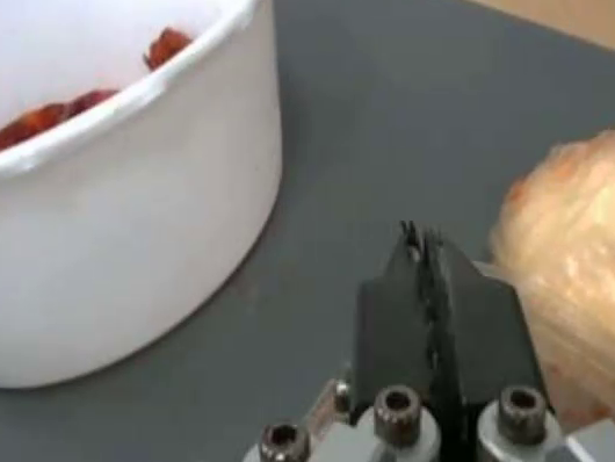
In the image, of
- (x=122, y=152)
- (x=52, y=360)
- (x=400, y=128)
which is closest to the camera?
(x=122, y=152)

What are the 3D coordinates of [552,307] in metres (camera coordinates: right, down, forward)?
(0.077, 0.018, 0.168)

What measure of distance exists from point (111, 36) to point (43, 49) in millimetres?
39

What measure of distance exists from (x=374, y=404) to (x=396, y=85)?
0.275m

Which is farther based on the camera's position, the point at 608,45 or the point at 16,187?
the point at 608,45

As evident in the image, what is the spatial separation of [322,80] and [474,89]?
0.328ft

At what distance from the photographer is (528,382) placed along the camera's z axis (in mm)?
96

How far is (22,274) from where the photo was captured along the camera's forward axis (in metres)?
0.205

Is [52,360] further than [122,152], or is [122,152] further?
[52,360]

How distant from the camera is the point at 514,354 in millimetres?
102

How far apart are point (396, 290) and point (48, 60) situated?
0.318 m

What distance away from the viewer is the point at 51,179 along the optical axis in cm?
19.0

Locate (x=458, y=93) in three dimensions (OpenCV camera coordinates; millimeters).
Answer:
(91, -62, 331)

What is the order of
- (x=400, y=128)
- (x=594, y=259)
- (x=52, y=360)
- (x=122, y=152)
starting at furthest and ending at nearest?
(x=400, y=128) → (x=52, y=360) → (x=122, y=152) → (x=594, y=259)

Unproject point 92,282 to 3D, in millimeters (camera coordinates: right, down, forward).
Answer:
(-79, 15, 221)

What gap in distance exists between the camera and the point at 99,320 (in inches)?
9.16

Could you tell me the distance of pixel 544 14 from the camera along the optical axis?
378 mm

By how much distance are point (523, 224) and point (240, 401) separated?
4.67 inches

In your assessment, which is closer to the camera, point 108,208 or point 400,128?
point 108,208

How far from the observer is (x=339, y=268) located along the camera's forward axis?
0.261 m

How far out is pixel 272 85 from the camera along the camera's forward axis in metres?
0.275

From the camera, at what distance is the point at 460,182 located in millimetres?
279

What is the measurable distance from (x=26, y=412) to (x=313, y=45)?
0.255 metres
